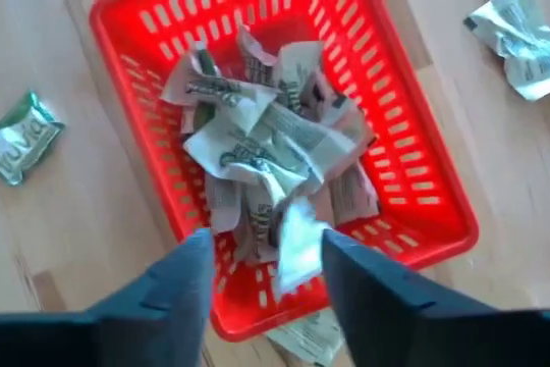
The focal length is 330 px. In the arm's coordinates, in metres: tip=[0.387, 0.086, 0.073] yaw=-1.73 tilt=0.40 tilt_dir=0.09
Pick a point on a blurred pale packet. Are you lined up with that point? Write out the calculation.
Blurred pale packet: pixel (300, 220)
Spot straight below the gripper: (272, 227)
Offset right in the image ~ 0.014 m
Offset up in the image ~ 0.004 m
Image right, in the arm's axes = (cos(yaw), sin(yaw)) = (cos(-1.73), sin(-1.73)) = (-0.159, -0.987)
Image up, in the arm's axes = (-sin(yaw), cos(yaw)) = (0.987, -0.159)
Move = offset right * image right + offset up * image up = 0.014 * (-0.159, -0.987) + 0.004 * (0.987, -0.159) = (0.002, -0.014) m
Goal = tip + move = (0.387, 0.086) + (0.002, -0.014) = (0.389, 0.072) m
Length of the move = sqrt(0.002**2 + (-0.014)**2) = 0.014 m
Lined up (within 0.02 m)? 0.014 < 0.02, so yes
